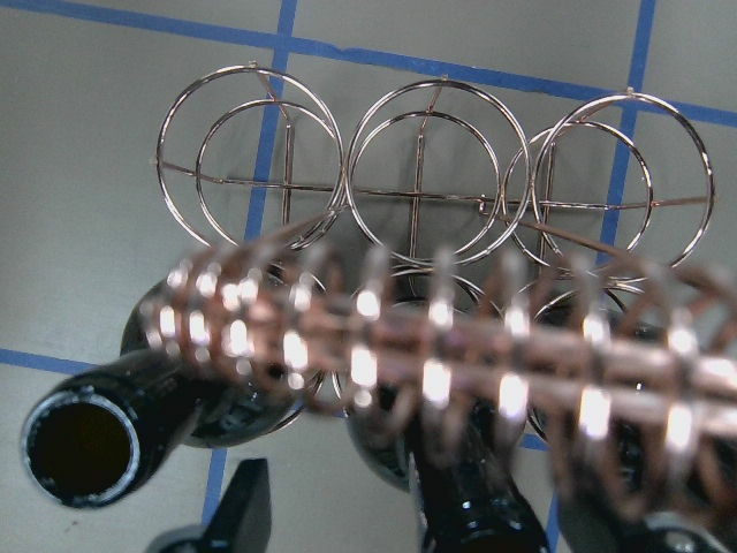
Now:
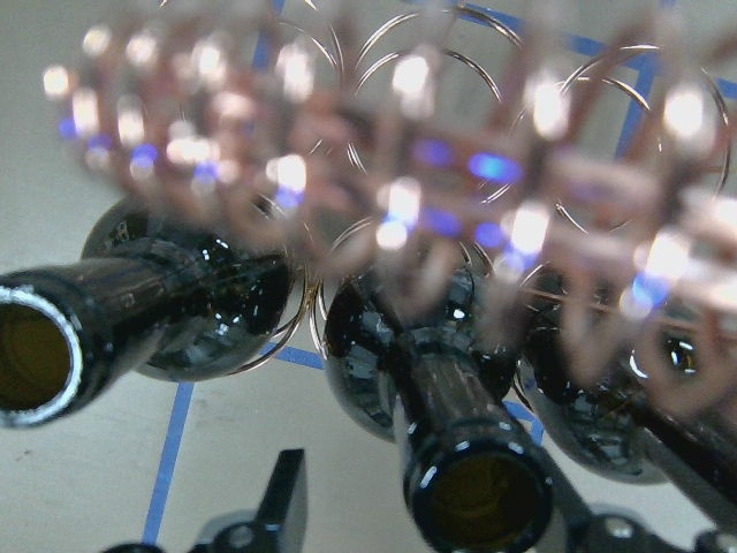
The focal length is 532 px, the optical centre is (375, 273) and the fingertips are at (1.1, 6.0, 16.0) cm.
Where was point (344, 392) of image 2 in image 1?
[367, 450]
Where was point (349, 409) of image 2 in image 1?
[371, 463]
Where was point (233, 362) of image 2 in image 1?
[265, 425]
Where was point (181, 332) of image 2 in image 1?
[217, 404]
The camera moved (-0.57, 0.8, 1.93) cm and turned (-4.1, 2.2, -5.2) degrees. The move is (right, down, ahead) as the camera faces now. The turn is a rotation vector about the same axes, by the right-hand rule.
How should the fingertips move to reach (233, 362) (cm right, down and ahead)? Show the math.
In image 1: (265, 425)
Lens distortion: small
Corrected for the turn = (265, 425) rotated by (4.1, -2.2, 5.2) degrees = (234, 374)
Shift in y = 374 - 362 = 12 px
Pixels from centre = 374 - 273 = 101 px
Depth = (focal length * move down - pixels from centre * move ahead) / shift = (532 * 0.8 - 101 * 1.93) / 12 = (425.6 - 194.93) / 12 = 230.67 / 12 = 19.2 cm
Right of the camera = (x - centre x) * depth / focal length = (233 - 375) * 19.2 / 532 = -5.1 cm
Down from the camera = (y - centre y) * depth / focal length = (362 - 273) * 19.2 / 532 = 3.2 cm
Offset = (right, down, depth) - fingertips = (-5.1, 3.2, 19.2) - (1.1, 6.0, 16.0) = (-6.2, -2.8, 3.2) cm
Between the fingers? no
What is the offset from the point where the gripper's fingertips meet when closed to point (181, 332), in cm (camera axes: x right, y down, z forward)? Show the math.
In image 1: (217, 404)
Lens distortion: small
Corrected for the turn = (217, 404) rotated by (4.1, -2.2, 5.2) degrees = (187, 350)
Shift in y = 350 - 332 = 18 px
Pixels from centre = 350 - 273 = 77 px
Depth = (focal length * move down - pixels from centre * move ahead) / shift = (532 * 0.8 - 77 * 1.93) / 18 = (425.6 - 148.61) / 18 = 276.99 / 18 = 15.4 cm
Right of the camera = (x - centre x) * depth / focal length = (181 - 375) * 15.4 / 532 = -5.6 cm
Down from the camera = (y - centre y) * depth / focal length = (332 - 273) * 15.4 / 532 = 1.7 cm
Offset = (right, down, depth) - fingertips = (-5.6, 1.7, 15.4) - (1.1, 6.0, 16.0) = (-6.7, -4.3, -0.6) cm
Between the fingers? no
